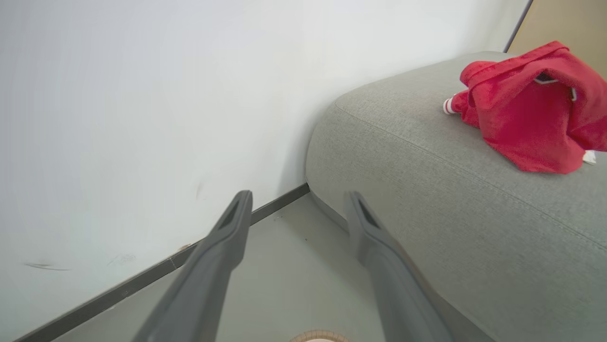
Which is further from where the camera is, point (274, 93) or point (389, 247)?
point (274, 93)

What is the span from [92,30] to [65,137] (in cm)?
13.9

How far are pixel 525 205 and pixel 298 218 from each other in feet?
1.572

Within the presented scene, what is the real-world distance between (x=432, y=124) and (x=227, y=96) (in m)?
0.342

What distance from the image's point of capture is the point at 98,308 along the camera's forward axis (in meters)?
0.431

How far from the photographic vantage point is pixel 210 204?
19.29 inches

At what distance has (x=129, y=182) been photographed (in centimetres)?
36.0

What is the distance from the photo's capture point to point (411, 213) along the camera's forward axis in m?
0.371

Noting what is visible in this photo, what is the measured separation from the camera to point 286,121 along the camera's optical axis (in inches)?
19.60

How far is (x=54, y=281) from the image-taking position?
1.166 feet

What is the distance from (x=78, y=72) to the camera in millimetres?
256

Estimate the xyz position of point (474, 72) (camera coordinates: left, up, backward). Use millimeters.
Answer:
(-234, 148, -303)

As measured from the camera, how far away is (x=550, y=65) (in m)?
0.240

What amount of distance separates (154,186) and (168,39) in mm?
234

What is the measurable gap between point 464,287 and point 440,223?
112 millimetres

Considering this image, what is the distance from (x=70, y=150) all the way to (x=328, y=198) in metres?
0.449

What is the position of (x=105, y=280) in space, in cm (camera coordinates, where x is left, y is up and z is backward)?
(38.0, -19.1, -41.7)

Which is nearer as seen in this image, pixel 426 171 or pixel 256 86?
pixel 426 171

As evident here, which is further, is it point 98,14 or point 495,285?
point 495,285

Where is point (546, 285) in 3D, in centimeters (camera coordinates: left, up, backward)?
(-29.9, -12.9, -26.2)

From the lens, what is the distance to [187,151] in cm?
39.6

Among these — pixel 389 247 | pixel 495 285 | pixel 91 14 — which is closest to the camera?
pixel 389 247

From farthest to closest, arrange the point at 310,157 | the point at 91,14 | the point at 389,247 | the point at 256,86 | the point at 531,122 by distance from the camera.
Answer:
1. the point at 310,157
2. the point at 256,86
3. the point at 531,122
4. the point at 91,14
5. the point at 389,247
